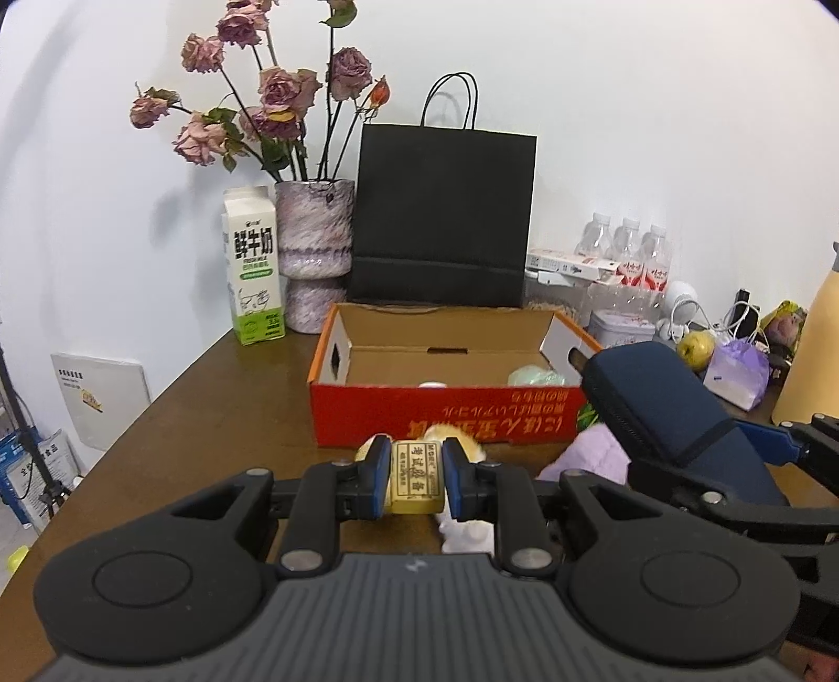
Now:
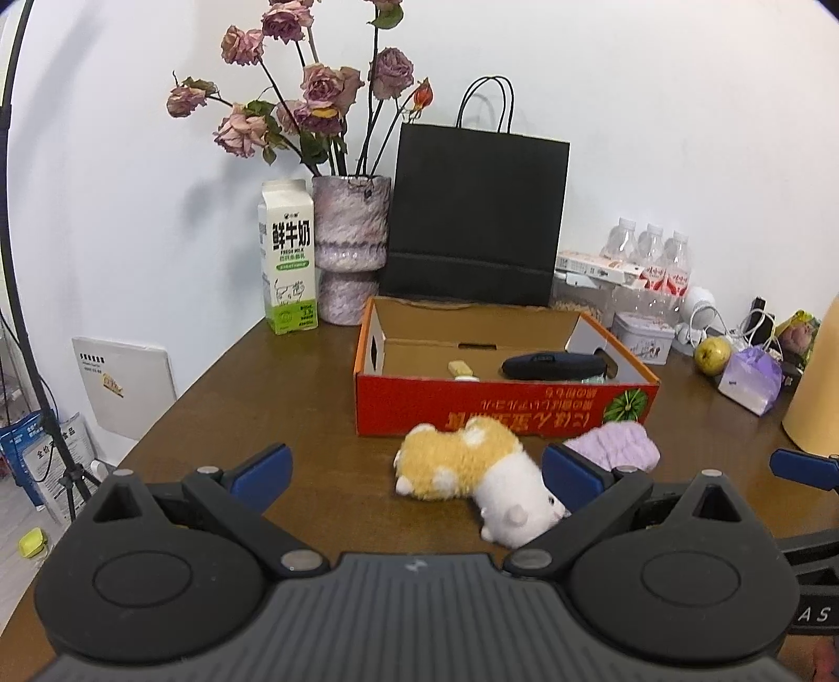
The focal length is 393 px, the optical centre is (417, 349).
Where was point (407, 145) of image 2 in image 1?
[369, 146]
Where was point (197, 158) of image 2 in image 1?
[166, 168]
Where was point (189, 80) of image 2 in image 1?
[152, 90]
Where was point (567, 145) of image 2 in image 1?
[533, 138]
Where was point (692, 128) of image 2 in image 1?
[667, 118]
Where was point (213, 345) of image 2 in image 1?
[187, 357]
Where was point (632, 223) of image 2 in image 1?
[607, 217]
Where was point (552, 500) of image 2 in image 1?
hidden
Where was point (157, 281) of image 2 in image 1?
[130, 295]
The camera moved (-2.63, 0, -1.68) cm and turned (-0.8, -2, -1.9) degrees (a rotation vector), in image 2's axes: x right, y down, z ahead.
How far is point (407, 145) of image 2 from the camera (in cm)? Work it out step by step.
In image 1: (369, 146)
Lens distortion: too large to triangulate
Estimated depth: about 51.4 cm
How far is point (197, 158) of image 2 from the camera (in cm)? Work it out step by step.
In image 1: (166, 168)
Lens distortion: too large to triangulate
Estimated depth: about 63.1 cm
